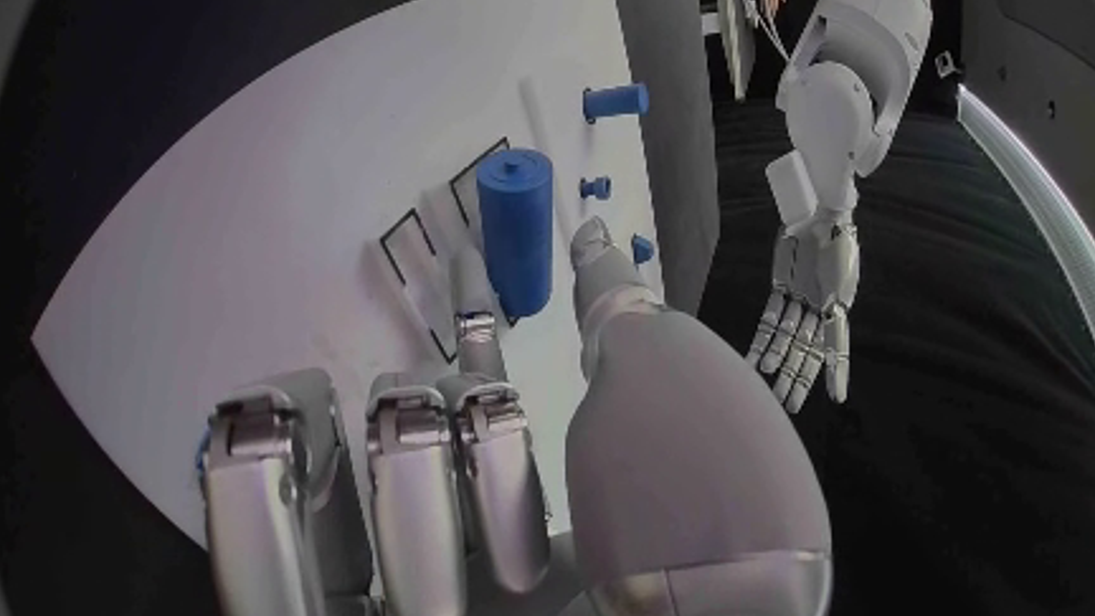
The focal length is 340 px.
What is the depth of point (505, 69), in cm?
16.8
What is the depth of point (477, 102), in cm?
15.7
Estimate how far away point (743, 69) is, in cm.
135.0
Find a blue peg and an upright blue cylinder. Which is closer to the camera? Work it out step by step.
Blue peg: at (617, 105), depth ≈ 20.7 cm
Upright blue cylinder: at (518, 226), depth ≈ 13.8 cm
Compare the depths: 13.8 < 20.7
Answer: upright blue cylinder
